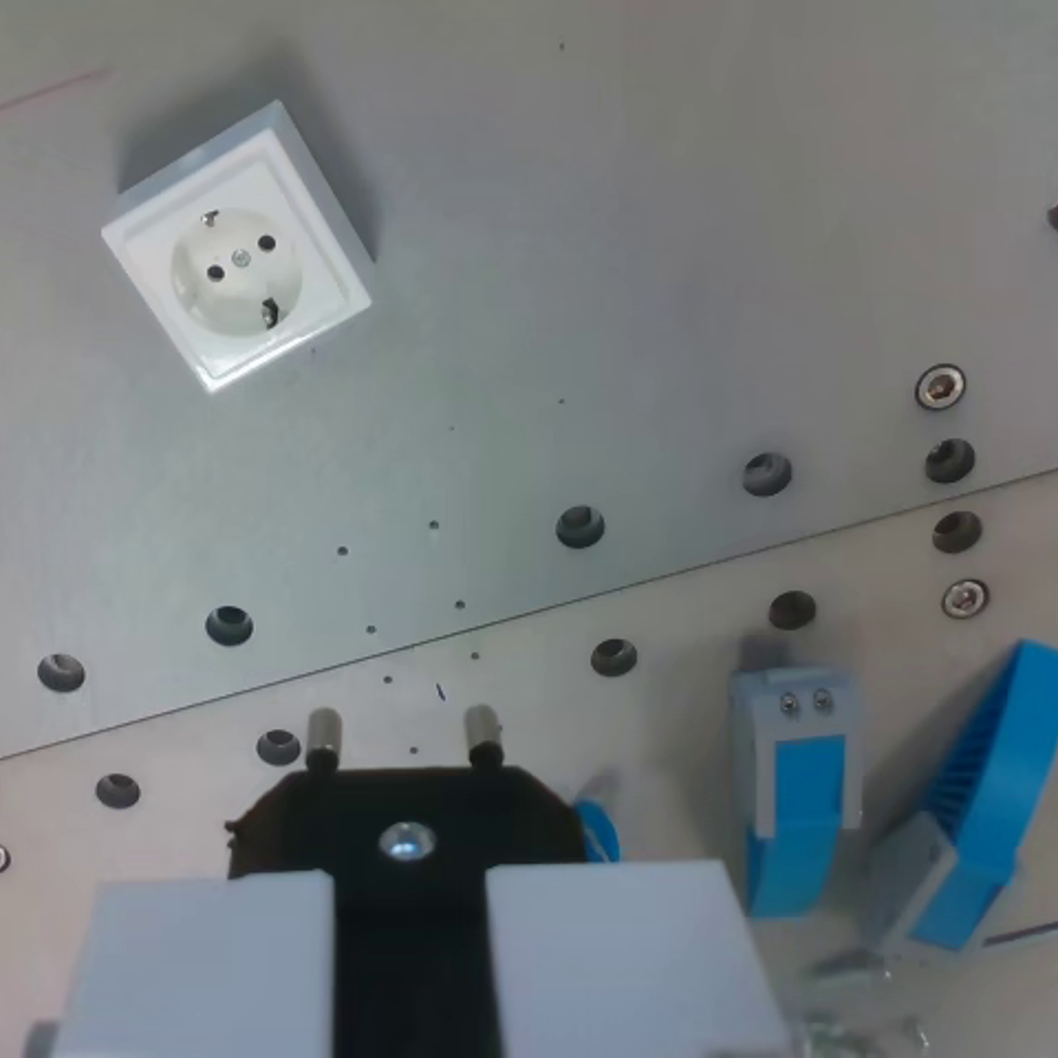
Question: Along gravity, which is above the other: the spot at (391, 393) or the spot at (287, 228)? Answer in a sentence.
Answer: It's the spot at (287, 228).

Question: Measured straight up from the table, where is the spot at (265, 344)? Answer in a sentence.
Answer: It's 5.1 centimetres up.

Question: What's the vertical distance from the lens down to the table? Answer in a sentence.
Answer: The camera is at 44.8 centimetres.

